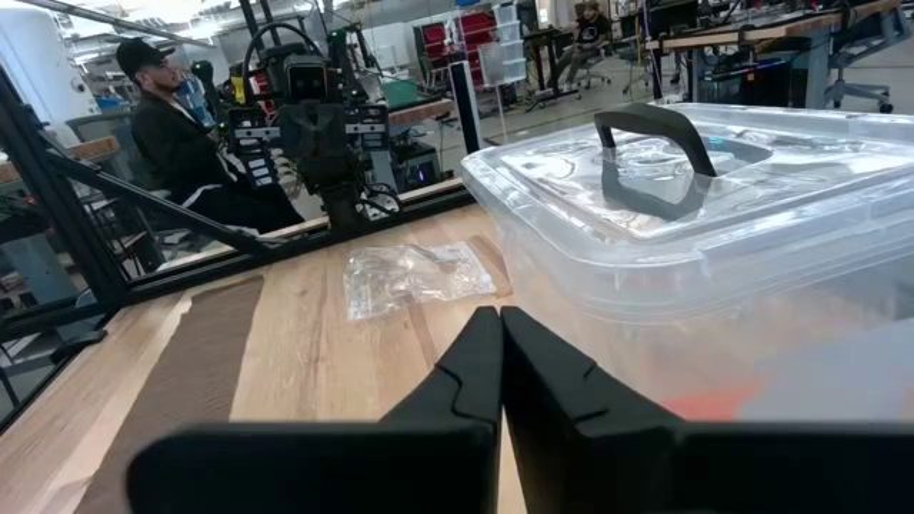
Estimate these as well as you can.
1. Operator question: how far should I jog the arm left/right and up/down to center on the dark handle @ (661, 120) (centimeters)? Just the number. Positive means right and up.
(9.1, 3.8)
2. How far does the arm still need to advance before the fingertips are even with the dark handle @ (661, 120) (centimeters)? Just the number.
14.1
